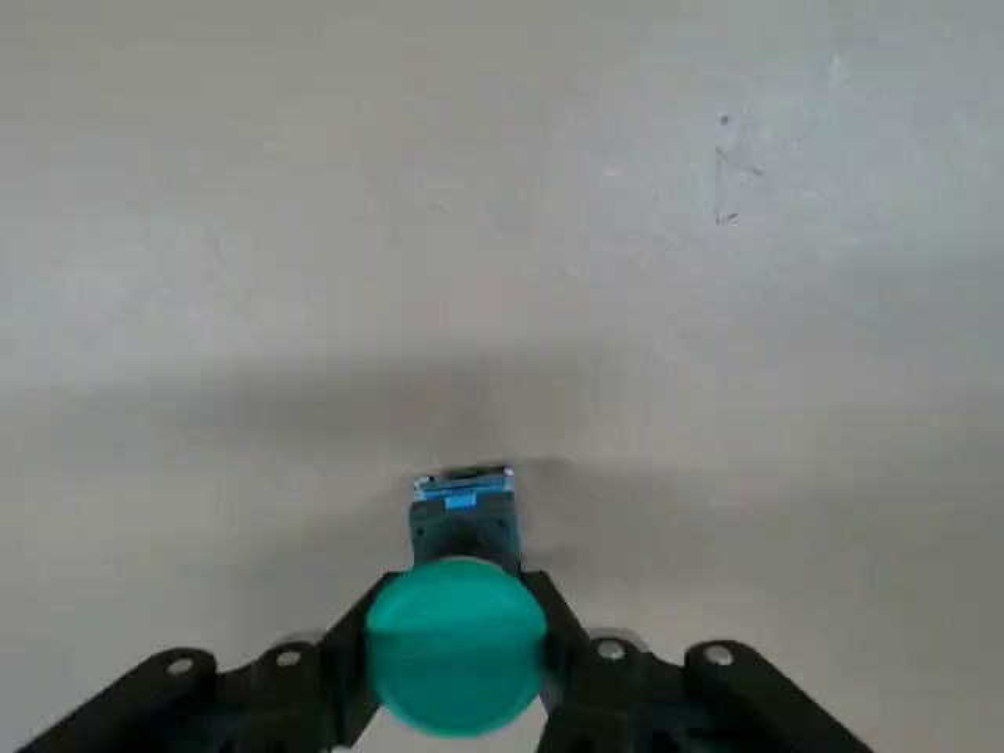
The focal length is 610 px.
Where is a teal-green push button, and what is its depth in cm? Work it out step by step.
Location: (455, 631)
Endpoints: (367, 647), (542, 647)
Span in pixels = 542 - 367 = 175 px
True span ≈ 3.6 cm
Depth = focal length · true span / span in pixels = 610 · 3.6 / 175 = 12.5 cm
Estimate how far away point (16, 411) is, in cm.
21.1
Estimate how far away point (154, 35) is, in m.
0.19
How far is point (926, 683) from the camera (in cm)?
19.9
